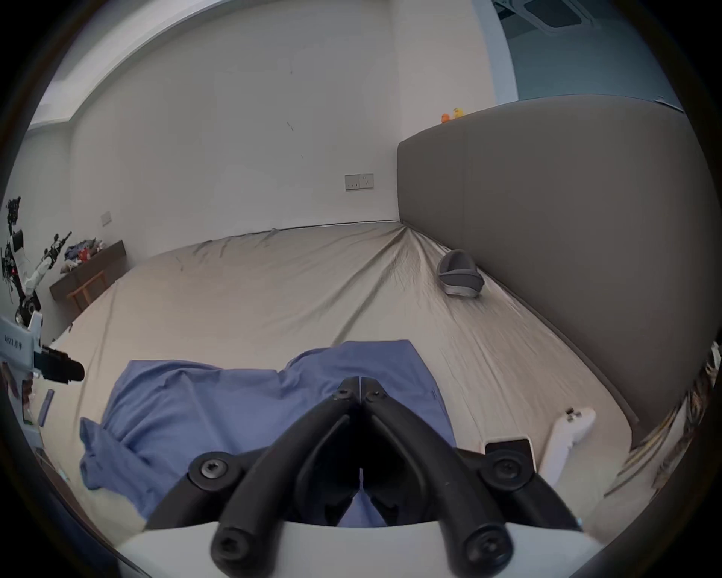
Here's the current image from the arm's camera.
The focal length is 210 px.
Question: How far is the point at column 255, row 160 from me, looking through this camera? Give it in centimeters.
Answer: About 104.7cm.

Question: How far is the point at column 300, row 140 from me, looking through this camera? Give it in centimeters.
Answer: About 104.3cm.

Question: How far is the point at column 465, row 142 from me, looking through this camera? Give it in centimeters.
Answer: About 50.9cm.

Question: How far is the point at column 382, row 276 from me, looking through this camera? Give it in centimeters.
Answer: About 60.3cm.

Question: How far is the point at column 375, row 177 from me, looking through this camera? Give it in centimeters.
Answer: About 122.0cm.

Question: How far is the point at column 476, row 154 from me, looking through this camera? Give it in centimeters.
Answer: About 48.3cm.

